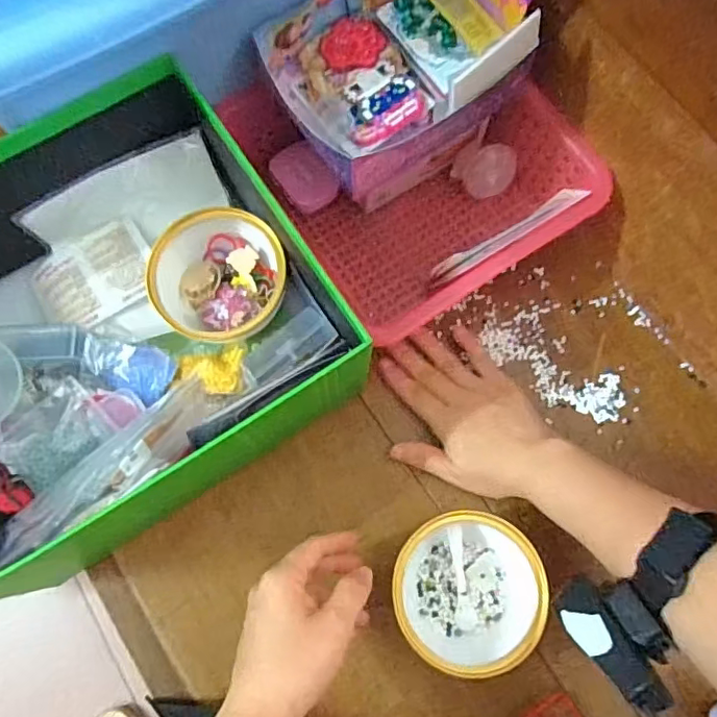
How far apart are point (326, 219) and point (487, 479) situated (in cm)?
25.8

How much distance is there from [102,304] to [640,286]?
435 mm

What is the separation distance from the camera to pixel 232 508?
0.453 m

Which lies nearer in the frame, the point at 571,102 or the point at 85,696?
the point at 571,102

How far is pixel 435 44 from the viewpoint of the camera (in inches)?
17.12

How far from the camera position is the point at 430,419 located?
44.8 cm

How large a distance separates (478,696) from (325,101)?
44.5cm

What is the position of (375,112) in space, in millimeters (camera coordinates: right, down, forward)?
(13, -182, 431)

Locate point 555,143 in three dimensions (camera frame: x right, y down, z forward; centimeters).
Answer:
(15.8, -17.2, 46.6)

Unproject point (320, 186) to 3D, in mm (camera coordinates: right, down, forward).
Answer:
(-33, -152, 514)

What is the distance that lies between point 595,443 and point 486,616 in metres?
0.158

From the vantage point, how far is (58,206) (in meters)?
0.454

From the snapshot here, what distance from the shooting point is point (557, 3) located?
0.418 m

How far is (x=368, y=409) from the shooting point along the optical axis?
0.468 metres

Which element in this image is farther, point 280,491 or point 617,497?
point 280,491

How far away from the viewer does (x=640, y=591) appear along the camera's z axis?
12.42 inches

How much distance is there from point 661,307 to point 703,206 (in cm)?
9.5

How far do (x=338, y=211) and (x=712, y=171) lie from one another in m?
0.283

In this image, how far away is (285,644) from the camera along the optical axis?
1.062ft

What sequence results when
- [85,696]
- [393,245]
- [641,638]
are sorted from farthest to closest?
[85,696] > [393,245] > [641,638]

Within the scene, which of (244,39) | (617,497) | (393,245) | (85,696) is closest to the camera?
(617,497)

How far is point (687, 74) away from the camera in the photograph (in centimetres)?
37.1

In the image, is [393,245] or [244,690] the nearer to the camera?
[244,690]
